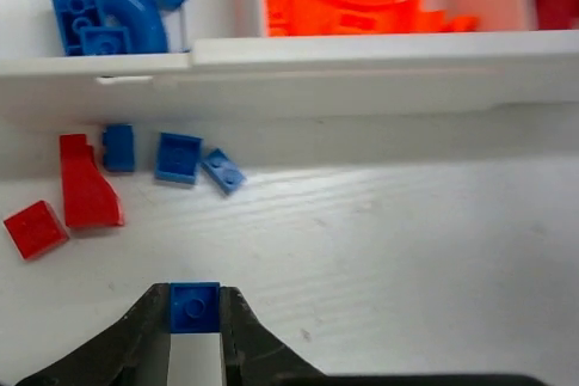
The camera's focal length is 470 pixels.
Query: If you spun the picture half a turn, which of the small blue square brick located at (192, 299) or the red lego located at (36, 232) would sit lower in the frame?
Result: The red lego.
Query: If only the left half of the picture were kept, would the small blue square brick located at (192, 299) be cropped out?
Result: No.
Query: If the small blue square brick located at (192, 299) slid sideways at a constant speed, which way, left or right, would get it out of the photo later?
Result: Right.
